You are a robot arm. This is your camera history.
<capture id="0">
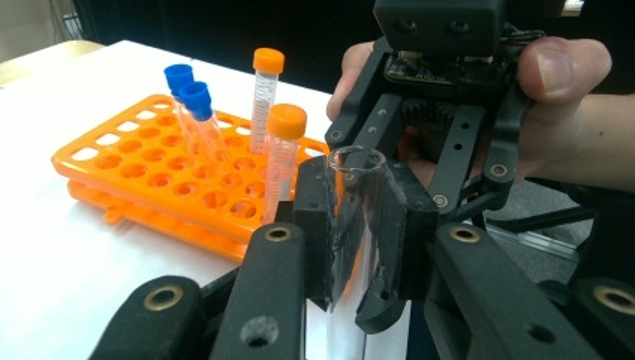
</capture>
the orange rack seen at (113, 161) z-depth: 24.8 centimetres
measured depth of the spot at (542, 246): 122.5 centimetres
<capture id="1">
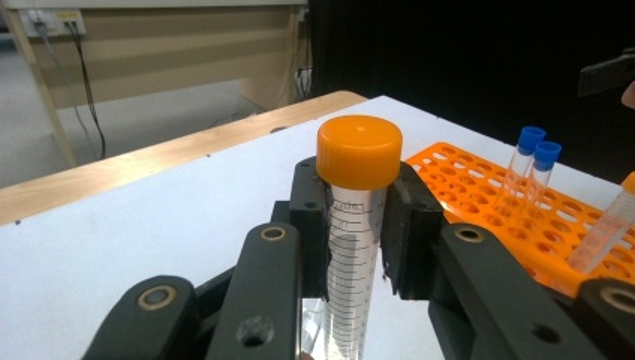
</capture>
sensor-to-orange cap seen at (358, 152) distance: 8.4 centimetres
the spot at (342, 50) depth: 144.1 centimetres
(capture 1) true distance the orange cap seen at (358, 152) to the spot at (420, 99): 132.0 centimetres
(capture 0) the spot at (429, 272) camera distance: 7.8 centimetres
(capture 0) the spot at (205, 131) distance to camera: 20.7 centimetres
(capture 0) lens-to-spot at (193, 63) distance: 48.9 centimetres
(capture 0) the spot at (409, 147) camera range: 18.7 centimetres
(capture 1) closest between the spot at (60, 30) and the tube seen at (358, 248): the tube seen at (358, 248)
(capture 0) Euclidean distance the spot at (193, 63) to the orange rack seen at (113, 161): 29.1 centimetres
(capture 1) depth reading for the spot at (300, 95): 184.7 centimetres
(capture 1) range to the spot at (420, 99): 130.0 centimetres
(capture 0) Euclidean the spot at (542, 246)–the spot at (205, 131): 141.2 centimetres
